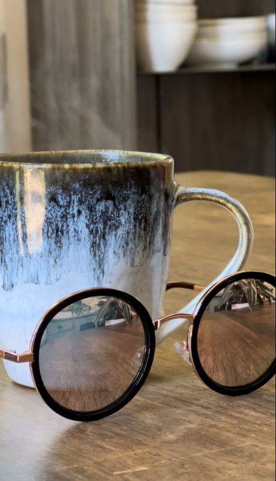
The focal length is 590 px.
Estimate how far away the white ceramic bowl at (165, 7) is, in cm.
166.0
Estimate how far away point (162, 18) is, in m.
1.67
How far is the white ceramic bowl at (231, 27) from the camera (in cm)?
174.9
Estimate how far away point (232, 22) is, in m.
1.75
